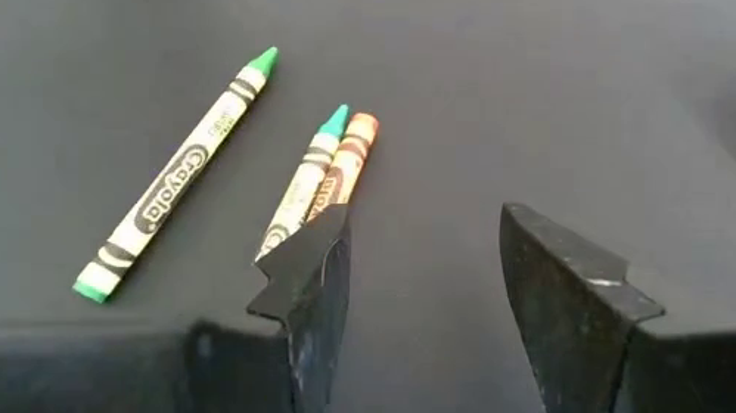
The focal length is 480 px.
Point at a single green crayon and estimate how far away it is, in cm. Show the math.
Position in the image: (180, 182)
Edge pixels: (85, 297), (278, 52)
Size in the image = √((278 − 85)² + (297 − 52)²) = 312 px
True size ≈ 9.0 cm
Distance from the camera = focal length × true size ÷ size in the image = 480 × 9.0 ÷ 312 = 13.8 cm
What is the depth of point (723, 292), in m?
0.127
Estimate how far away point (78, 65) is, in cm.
16.2
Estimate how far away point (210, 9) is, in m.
0.177
